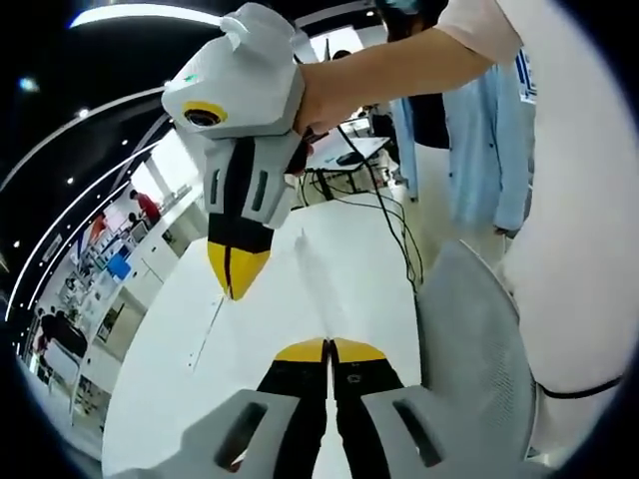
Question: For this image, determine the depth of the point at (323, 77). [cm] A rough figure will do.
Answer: The camera is 13 centimeters from the point at (323, 77).

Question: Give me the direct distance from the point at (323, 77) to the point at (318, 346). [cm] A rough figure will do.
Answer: That's roughly 18 centimeters.

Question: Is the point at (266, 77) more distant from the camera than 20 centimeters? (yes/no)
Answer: no

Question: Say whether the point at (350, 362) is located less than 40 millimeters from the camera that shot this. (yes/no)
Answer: no

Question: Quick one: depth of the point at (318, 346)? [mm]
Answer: I'd say 98 millimeters.

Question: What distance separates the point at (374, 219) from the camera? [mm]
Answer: About 652 millimeters from the camera.

